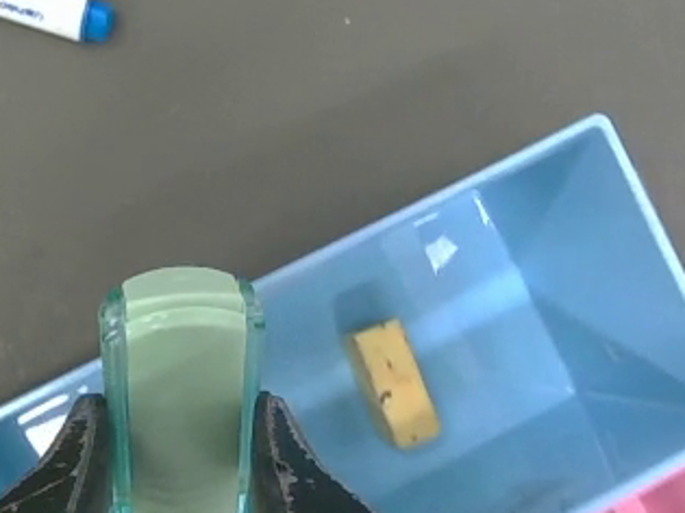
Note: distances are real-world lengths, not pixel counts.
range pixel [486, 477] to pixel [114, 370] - 5.0 inches
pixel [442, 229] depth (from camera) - 9.9 inches
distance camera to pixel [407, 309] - 9.8 inches
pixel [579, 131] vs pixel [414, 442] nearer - pixel [579, 131]
